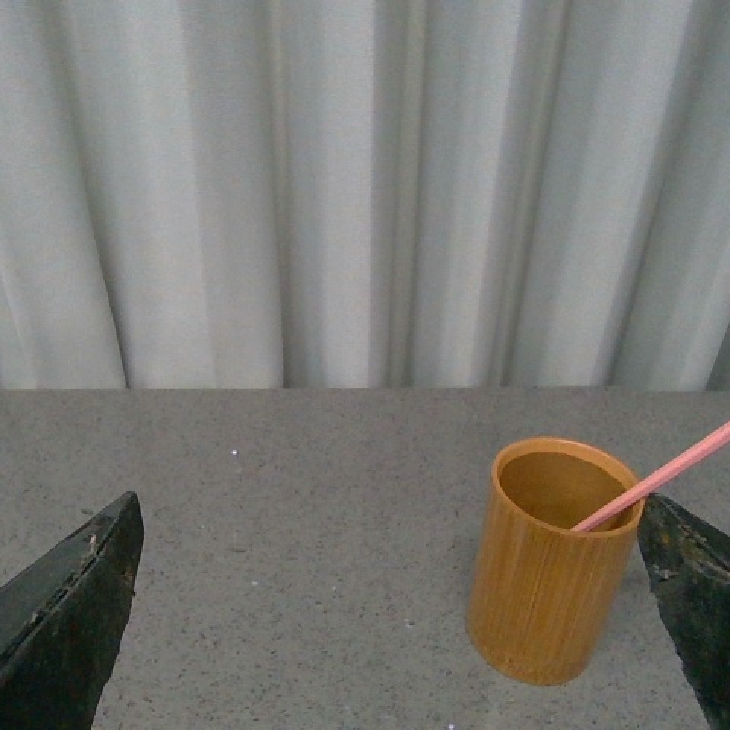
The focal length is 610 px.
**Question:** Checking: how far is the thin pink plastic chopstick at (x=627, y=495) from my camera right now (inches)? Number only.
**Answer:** 12.7

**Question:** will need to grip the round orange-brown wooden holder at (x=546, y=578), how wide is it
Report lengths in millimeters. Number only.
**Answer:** 76

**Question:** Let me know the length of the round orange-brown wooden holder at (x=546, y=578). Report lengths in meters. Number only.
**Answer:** 0.149

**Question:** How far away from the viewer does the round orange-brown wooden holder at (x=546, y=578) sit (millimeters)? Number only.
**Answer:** 325

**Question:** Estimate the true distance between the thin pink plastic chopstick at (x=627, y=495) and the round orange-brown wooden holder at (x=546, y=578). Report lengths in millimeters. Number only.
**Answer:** 63

